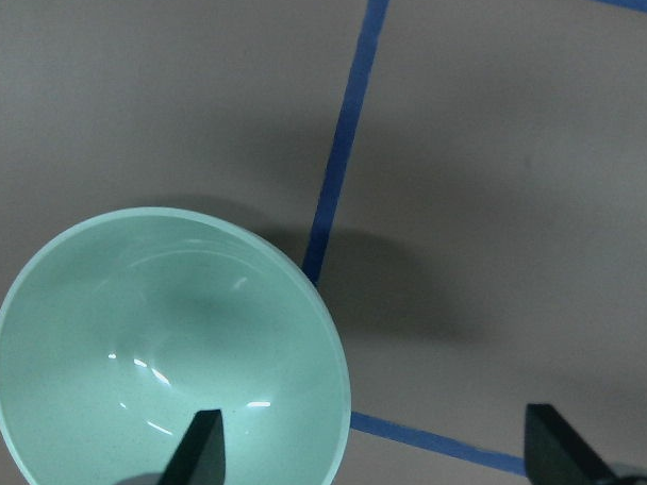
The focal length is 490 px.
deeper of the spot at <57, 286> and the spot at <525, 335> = The spot at <525, 335>
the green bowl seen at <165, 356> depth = 25.7 cm
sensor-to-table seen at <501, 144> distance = 23.3 cm
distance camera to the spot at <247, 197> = 25.2 cm
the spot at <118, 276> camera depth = 23.7 cm
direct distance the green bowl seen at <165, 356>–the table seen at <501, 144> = 19.9 cm
